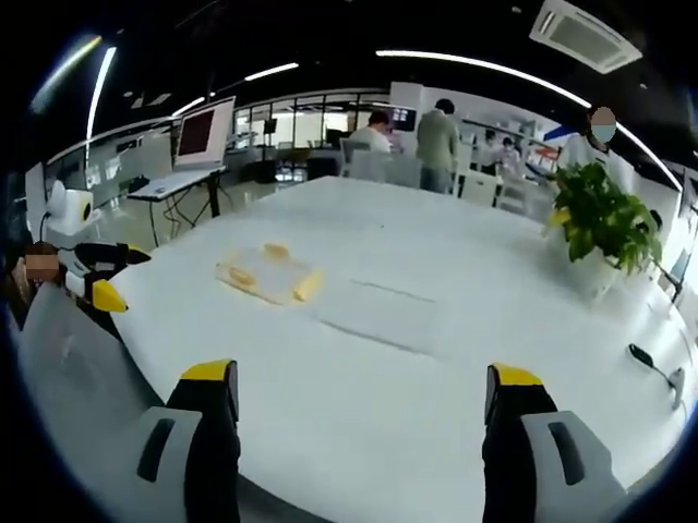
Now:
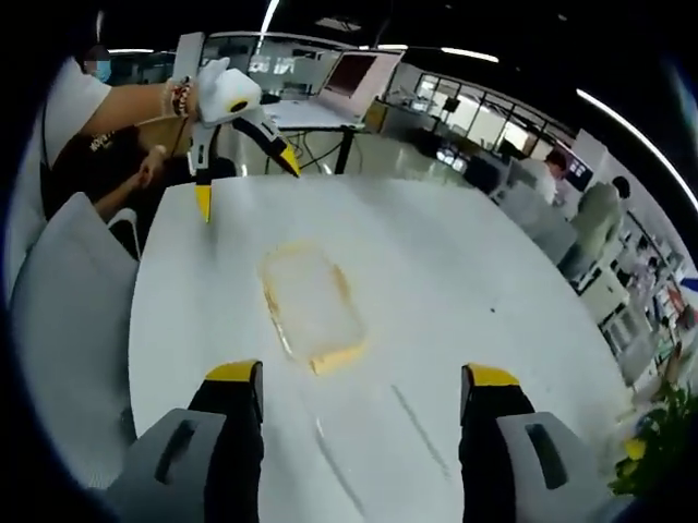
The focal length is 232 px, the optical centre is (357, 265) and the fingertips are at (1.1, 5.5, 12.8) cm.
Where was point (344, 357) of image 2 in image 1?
[313, 282]
